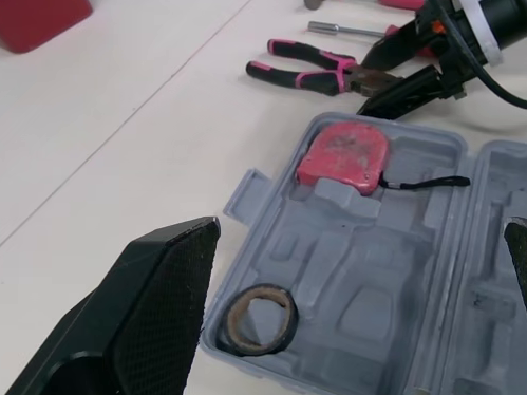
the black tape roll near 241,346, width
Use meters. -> 0.045 m
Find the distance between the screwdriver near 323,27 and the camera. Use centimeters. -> 43.8 cm
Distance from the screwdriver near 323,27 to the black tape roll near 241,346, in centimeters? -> 33.8 cm
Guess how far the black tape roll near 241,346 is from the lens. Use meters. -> 0.231 m
